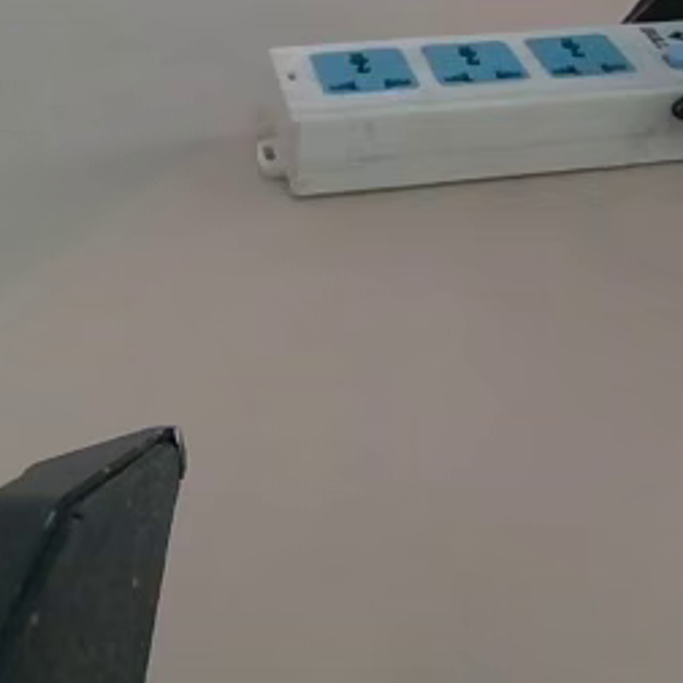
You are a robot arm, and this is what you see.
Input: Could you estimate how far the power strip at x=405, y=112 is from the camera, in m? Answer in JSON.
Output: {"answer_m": 0.363}
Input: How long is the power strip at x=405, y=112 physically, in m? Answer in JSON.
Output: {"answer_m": 0.145}
